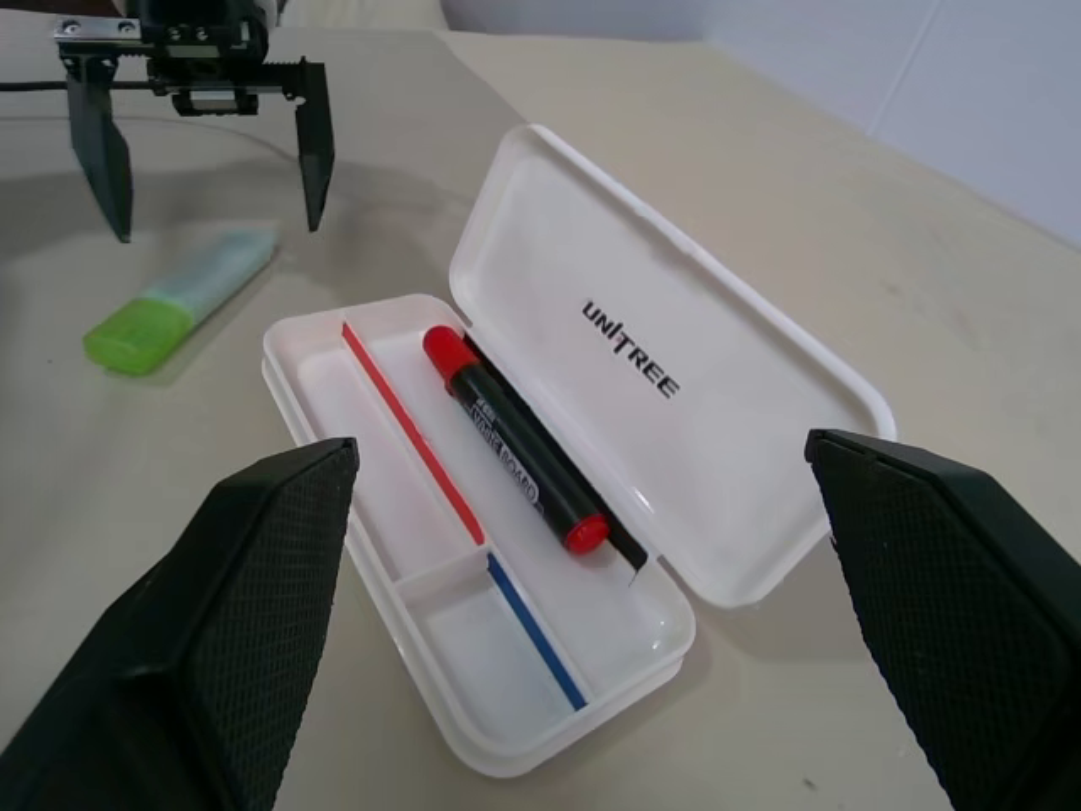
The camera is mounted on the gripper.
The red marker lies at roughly 252 millimetres from the camera.
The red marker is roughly 17 millimetres across.
